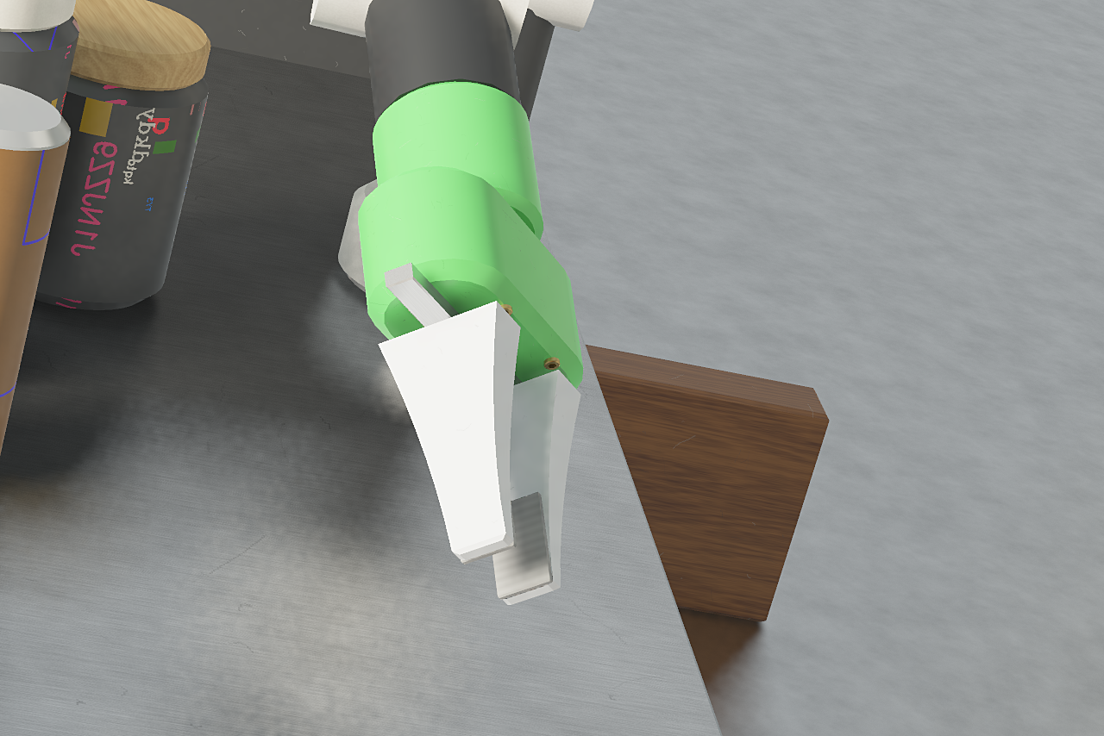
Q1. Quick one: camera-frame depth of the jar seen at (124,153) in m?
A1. ~1.33 metres

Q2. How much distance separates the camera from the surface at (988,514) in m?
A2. ~3.71 metres

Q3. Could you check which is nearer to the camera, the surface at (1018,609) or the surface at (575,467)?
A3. the surface at (575,467)

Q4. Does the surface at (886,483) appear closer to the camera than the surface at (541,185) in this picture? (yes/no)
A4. yes

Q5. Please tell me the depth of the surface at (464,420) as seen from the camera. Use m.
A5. ~1.02 metres

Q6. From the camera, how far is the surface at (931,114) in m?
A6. ~5.07 metres

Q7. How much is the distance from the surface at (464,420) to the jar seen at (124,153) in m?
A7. ~0.35 metres

